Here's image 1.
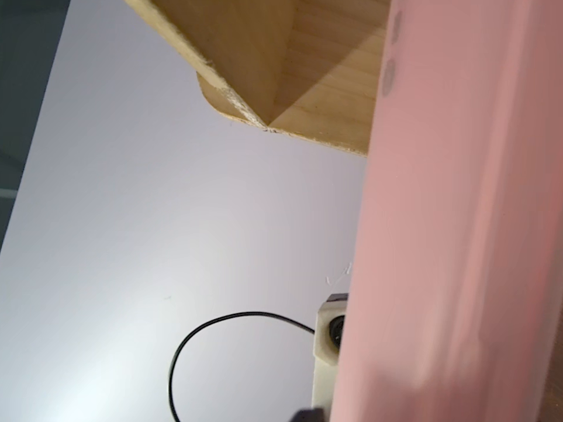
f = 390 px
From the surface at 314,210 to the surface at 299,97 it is 405 mm.
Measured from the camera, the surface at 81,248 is 824 mm away.
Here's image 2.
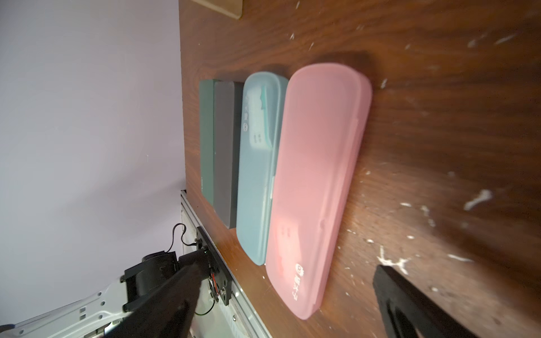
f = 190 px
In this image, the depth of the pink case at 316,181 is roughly 157 mm.
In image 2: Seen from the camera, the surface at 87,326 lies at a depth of 321 mm.
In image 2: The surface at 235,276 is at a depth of 346 mm.
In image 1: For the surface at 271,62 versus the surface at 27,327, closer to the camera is the surface at 271,62.
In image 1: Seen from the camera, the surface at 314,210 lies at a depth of 732 mm.
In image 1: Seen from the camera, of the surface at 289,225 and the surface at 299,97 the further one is the surface at 289,225.
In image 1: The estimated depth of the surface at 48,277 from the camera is 835 mm.
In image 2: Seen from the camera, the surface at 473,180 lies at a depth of 96 mm.
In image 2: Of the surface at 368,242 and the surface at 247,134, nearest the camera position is the surface at 368,242.
